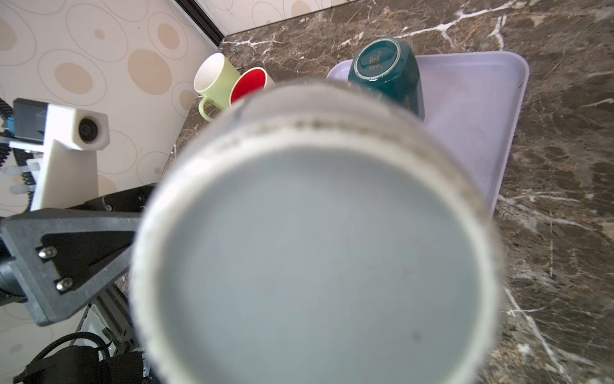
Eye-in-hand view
Is the spot at pixel 460,112 less than 0.4 meters from the camera?
Yes.
Is the spot at pixel 475,62 less than 0.7 meters from the camera?
Yes.
Is the spot at pixel 505,146 less than 0.4 meters from the camera?
Yes.
Is the spot at pixel 91,71 less than 0.35 meters from the camera?
No.
Is the spot at pixel 95,279 less than 0.08 meters from the camera?
No.
Is the spot at pixel 76,225 less than 0.09 meters from the camera?
No.
